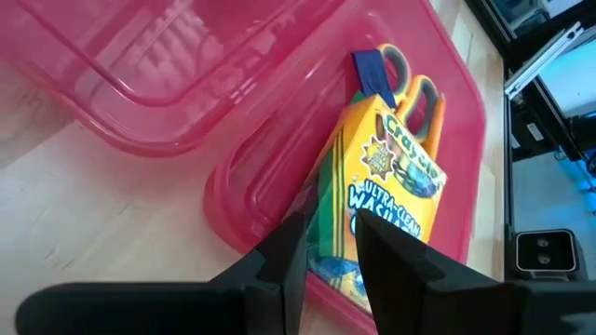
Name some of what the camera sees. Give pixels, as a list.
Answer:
- yellow-green crayon box (386, 177)

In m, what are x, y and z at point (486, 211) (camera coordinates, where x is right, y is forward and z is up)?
(0.191, 0.308, -0.042)

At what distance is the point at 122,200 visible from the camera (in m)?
0.116

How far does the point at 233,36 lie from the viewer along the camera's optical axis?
0.174 metres

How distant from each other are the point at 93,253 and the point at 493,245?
1.073ft

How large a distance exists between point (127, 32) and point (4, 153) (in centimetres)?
7.2

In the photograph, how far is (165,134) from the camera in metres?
0.134

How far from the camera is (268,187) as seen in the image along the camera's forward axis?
156 mm

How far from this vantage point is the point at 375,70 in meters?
0.239

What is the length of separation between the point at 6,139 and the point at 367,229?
123 millimetres

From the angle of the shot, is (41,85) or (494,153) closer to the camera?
(41,85)

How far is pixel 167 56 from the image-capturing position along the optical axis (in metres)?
0.145

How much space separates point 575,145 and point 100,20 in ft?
2.657

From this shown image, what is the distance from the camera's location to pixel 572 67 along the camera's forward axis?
3459mm

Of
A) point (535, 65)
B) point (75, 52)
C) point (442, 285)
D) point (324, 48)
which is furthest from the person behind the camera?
point (535, 65)

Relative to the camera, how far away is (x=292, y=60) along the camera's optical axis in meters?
0.197

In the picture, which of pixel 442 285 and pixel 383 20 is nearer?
pixel 442 285

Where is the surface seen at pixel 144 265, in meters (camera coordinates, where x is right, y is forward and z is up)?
(-0.059, 0.113, -0.036)
